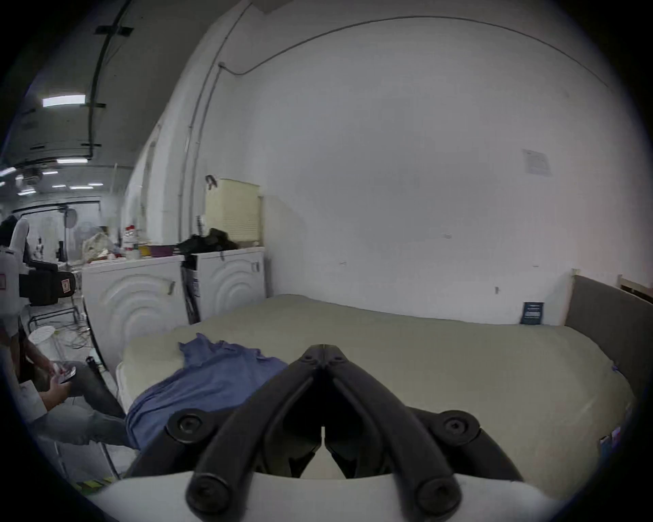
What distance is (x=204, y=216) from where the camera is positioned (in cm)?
123.2

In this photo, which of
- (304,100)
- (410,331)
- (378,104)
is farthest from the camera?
(304,100)

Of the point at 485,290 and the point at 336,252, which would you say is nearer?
the point at 485,290

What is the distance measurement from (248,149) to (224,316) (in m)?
1.530

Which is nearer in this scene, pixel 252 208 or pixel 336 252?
pixel 336 252

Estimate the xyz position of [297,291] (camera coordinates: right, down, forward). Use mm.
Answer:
(-225, 225, 1445)

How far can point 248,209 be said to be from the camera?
4.426ft

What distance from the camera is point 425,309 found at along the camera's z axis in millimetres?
1030

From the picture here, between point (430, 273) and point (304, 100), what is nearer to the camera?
point (430, 273)

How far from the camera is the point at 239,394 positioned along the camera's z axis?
416 mm

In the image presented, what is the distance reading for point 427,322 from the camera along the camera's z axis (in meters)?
0.925

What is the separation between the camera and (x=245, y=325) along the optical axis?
846 millimetres

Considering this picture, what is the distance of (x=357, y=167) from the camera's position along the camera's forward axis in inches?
44.77

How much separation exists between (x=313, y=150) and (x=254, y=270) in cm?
97.4

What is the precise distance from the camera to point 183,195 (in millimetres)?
1460

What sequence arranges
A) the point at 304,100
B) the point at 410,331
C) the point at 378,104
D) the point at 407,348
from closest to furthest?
1. the point at 407,348
2. the point at 410,331
3. the point at 378,104
4. the point at 304,100

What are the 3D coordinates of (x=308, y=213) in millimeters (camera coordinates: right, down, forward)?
(-126, -338, 1335)

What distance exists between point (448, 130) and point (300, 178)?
3.522ft

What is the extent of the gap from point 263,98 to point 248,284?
6.062 feet

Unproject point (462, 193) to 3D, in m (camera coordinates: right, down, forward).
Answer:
(0.763, -0.384, 0.873)

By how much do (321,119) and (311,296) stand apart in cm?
134.2

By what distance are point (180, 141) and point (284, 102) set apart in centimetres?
108.9

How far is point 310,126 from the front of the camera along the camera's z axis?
1.253 m
